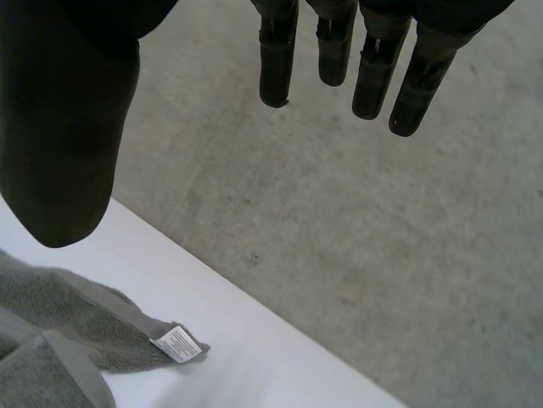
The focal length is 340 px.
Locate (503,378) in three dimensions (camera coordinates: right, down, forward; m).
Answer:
(0.433, 0.327, 0.611)

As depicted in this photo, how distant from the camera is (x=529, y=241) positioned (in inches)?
23.10

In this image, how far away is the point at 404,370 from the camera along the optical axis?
0.65 meters

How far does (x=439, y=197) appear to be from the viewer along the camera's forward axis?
0.62m

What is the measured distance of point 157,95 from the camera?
29.18 inches

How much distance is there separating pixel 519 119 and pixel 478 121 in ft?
0.21

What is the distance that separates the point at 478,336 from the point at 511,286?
109mm

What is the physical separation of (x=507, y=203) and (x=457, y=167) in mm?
105

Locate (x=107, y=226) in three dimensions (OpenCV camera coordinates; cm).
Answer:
(-31.4, 4.9, 64.9)

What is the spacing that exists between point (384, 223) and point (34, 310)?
22.10 inches

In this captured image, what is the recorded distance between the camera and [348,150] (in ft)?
2.13

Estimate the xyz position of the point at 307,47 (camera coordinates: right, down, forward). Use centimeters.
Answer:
(7.7, -30.2, 65.4)

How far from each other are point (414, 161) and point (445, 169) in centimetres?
5.6

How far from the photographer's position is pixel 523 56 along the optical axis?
1.864 ft

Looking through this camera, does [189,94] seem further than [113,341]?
Yes

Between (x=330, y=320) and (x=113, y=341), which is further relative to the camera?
(x=330, y=320)

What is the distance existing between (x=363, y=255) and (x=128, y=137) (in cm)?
57.9

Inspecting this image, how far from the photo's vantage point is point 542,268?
0.58 meters

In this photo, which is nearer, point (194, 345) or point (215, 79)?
point (194, 345)

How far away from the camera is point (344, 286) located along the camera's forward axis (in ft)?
2.19

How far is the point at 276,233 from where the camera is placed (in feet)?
2.28
